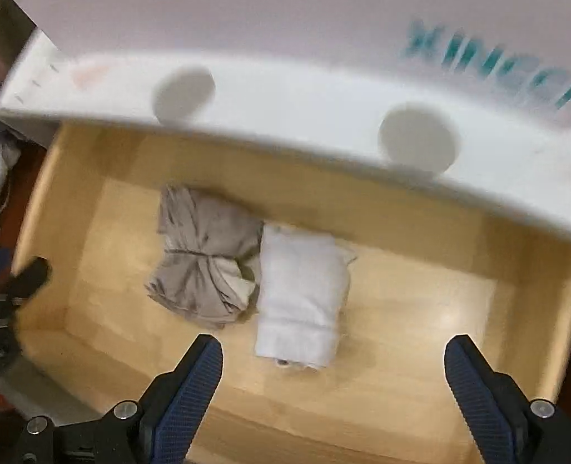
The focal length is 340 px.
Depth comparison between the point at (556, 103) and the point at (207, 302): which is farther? The point at (207, 302).
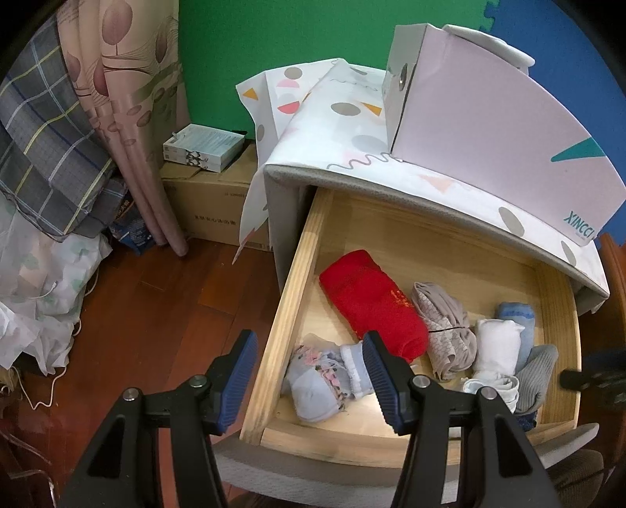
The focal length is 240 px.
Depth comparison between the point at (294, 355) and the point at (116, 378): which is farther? The point at (116, 378).
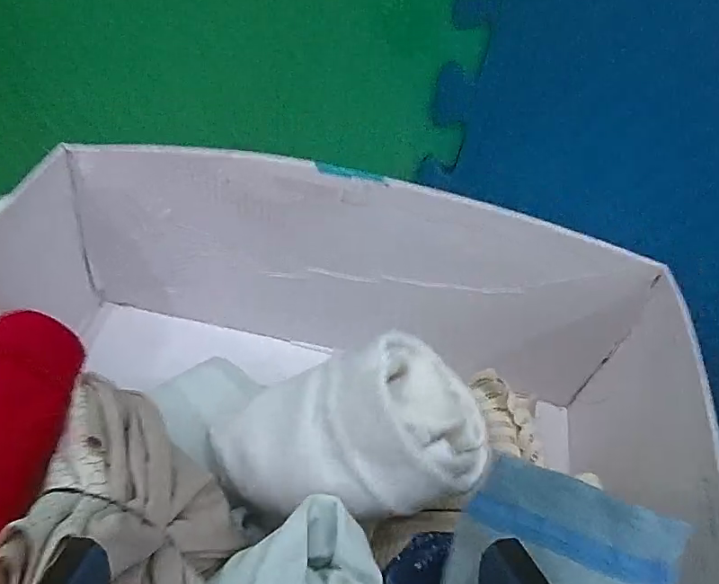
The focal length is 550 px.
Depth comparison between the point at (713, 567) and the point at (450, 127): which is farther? The point at (450, 127).
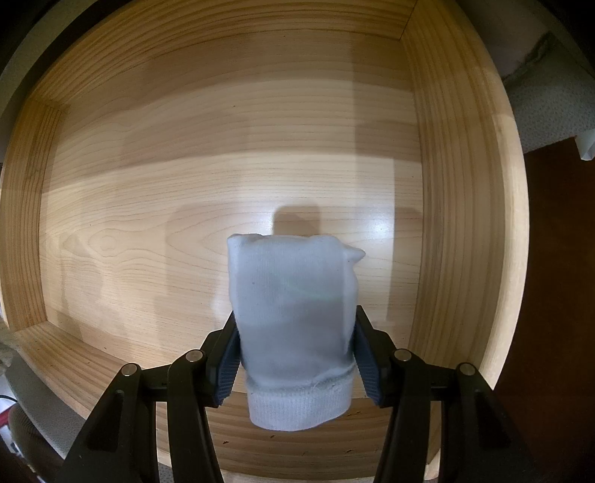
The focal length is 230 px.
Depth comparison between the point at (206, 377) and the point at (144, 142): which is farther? The point at (144, 142).
